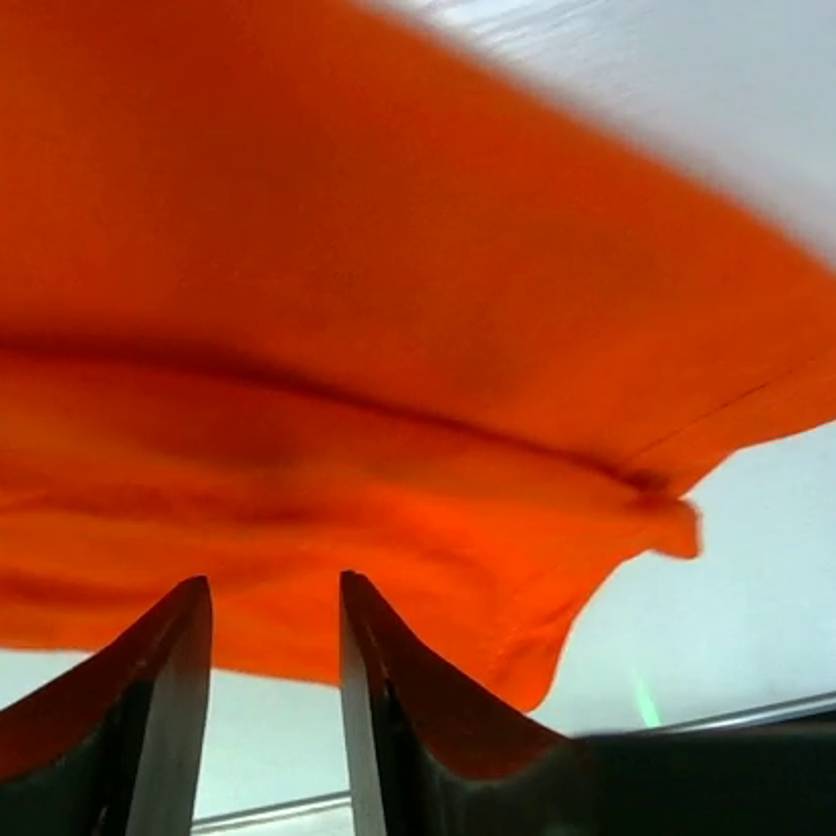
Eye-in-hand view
### Horizontal alignment with the orange cloth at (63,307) requires moving which way, left or right?
left

### How far is the orange cloth in front of your fingers, counting only the direction they point (centimeters)?
roughly 3.0 cm

